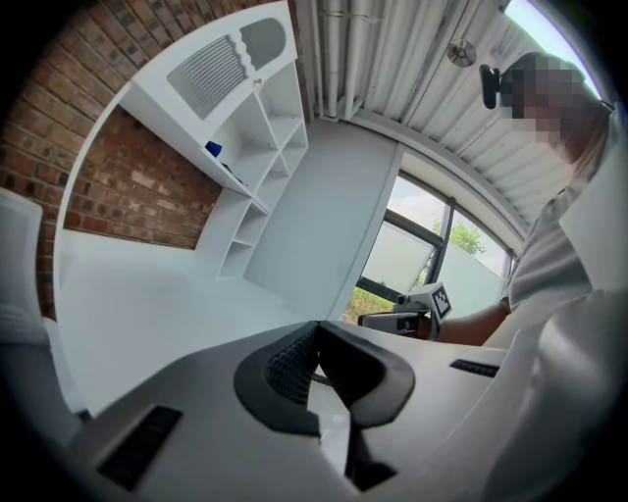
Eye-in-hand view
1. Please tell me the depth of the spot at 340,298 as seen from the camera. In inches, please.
The spot at 340,298 is at a depth of 48.0 inches.
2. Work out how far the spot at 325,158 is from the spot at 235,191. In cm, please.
The direct distance between the spot at 325,158 and the spot at 235,191 works out to 100.6 centimeters.
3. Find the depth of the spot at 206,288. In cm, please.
From the viewpoint of this photo, the spot at 206,288 is 59.9 centimeters away.
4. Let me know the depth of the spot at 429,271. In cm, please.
From the viewpoint of this photo, the spot at 429,271 is 148.5 centimeters away.
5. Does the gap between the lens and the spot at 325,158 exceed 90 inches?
no
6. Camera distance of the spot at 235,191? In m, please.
Relative to the camera, the spot at 235,191 sits at a depth of 0.749 meters.
